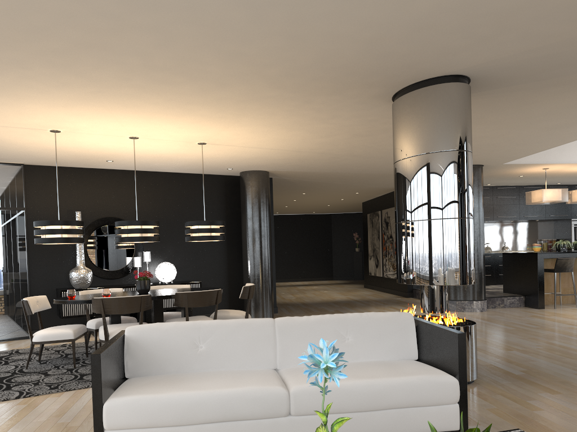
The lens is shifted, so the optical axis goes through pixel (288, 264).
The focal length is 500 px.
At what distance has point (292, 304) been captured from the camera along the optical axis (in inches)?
456

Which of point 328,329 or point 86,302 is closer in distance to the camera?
point 328,329

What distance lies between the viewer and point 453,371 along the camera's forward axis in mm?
2873

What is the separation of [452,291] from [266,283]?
3.52 m

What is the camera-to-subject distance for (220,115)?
5.36m

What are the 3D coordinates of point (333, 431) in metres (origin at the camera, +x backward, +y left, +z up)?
(-1.44, -0.13, -0.49)

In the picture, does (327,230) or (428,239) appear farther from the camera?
(327,230)

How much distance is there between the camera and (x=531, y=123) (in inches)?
243

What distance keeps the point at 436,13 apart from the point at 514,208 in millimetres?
10534

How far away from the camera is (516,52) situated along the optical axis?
388cm

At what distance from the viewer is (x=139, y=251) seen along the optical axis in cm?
864

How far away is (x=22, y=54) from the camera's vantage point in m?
3.61

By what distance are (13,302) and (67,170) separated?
89.0 inches

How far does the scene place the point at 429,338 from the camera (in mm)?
3195

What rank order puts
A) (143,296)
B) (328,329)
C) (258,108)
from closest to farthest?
(328,329)
(258,108)
(143,296)

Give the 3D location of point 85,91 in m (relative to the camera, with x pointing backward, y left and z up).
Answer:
(-4.48, 1.82, 1.55)

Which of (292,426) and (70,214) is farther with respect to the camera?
(70,214)

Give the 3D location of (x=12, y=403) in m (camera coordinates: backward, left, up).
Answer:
(-4.30, 2.39, -1.21)

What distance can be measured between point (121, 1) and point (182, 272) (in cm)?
644

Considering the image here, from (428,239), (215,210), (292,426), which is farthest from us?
(215,210)

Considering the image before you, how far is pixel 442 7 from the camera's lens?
10.2ft

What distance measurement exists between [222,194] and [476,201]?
4.75m

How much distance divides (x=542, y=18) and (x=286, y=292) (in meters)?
12.2
